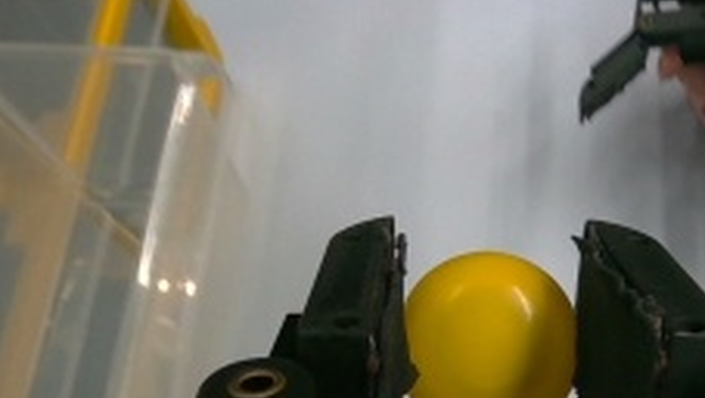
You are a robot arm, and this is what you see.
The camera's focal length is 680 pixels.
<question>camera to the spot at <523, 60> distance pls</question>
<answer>41.6 centimeters</answer>
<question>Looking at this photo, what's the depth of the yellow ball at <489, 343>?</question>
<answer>8.6 centimeters</answer>
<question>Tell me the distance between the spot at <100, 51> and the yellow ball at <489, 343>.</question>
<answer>15.6 centimeters</answer>
